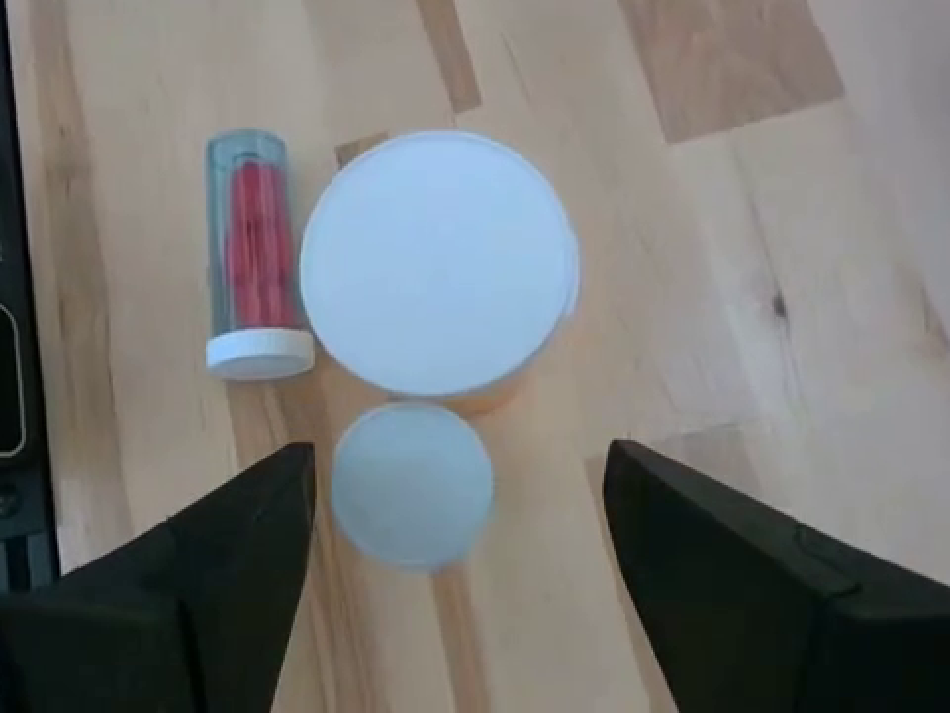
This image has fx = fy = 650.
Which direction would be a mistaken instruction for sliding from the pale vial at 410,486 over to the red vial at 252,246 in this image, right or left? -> right
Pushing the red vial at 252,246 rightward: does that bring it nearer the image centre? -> yes
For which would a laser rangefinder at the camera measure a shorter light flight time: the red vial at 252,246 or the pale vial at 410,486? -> the pale vial
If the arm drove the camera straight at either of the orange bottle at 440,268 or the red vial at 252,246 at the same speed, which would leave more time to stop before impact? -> the red vial
